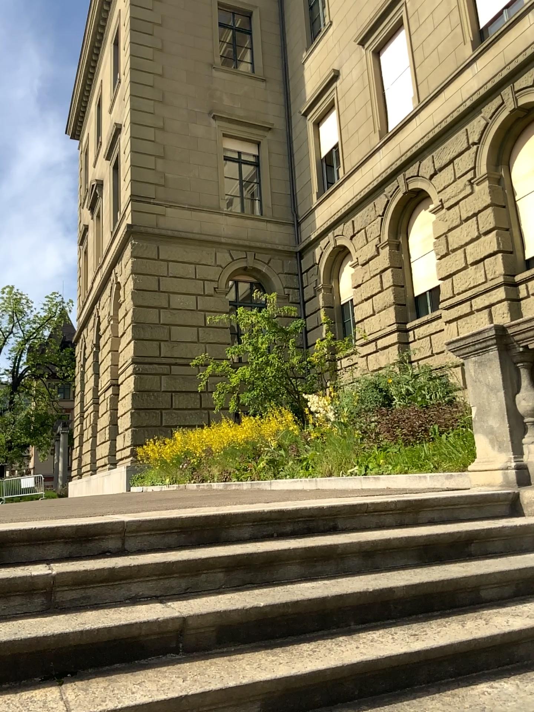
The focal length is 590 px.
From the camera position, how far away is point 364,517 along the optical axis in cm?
315

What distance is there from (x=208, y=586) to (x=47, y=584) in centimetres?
61

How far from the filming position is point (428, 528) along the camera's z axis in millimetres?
3057

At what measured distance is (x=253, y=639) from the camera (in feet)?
6.97

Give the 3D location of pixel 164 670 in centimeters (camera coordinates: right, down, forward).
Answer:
(-32, 100, 185)

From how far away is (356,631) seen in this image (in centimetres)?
220

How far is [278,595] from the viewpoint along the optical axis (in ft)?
7.44

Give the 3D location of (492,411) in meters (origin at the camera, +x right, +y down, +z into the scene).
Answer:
(1.55, 0.43, 4.05)

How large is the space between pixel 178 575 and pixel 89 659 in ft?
1.71

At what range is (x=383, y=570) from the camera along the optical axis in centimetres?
265

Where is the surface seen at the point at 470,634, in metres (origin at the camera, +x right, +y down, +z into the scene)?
(0.75, 1.06, 2.19)

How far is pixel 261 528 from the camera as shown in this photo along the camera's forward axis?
2.89m

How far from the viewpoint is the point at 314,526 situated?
9.81ft

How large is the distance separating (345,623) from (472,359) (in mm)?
2417

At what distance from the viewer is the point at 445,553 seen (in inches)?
114
